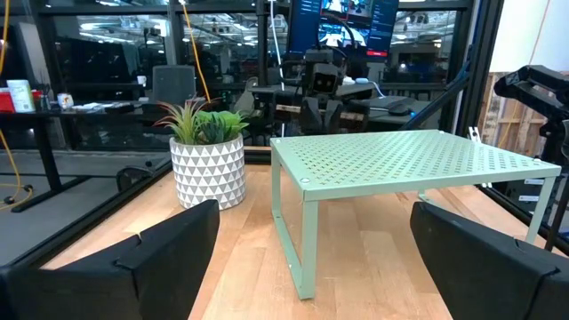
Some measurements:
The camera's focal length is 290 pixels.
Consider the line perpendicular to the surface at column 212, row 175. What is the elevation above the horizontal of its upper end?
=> 4 deg
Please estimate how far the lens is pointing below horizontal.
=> 19 deg
